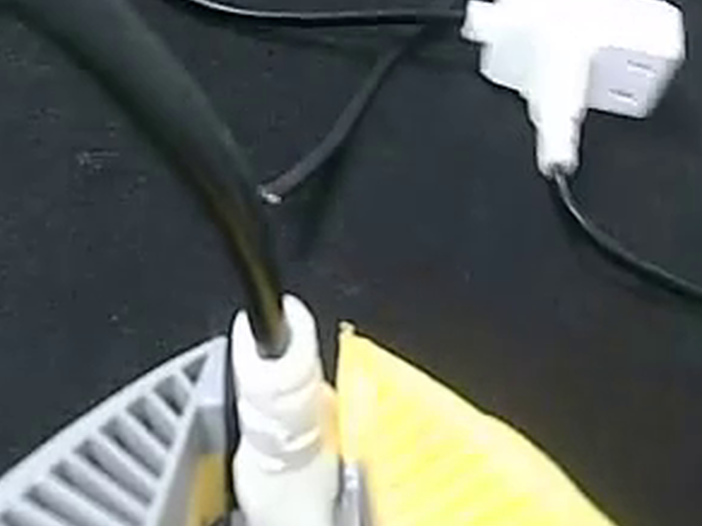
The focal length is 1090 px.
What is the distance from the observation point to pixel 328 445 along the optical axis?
0.12 m

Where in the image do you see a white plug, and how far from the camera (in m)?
[287, 503], 0.122 m

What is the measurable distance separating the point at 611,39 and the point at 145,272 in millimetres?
139

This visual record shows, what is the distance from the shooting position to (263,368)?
0.374ft

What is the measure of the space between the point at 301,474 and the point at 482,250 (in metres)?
0.17

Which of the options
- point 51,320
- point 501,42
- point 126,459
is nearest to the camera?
point 126,459

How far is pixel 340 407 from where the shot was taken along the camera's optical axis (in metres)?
0.12

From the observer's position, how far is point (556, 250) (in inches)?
11.24

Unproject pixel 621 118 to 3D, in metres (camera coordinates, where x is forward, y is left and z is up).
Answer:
(0.318, -0.078, 0.042)

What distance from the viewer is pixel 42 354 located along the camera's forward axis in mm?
238

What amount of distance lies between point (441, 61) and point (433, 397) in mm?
211

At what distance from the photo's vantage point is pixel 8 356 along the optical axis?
0.776 ft

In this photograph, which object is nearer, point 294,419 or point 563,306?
point 294,419

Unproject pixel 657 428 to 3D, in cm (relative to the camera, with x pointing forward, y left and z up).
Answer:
(26.3, -7.1, -3.8)

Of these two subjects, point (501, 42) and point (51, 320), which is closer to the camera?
point (51, 320)

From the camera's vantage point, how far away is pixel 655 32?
29.8 cm

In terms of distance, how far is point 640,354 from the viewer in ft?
0.90

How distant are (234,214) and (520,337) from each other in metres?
0.18
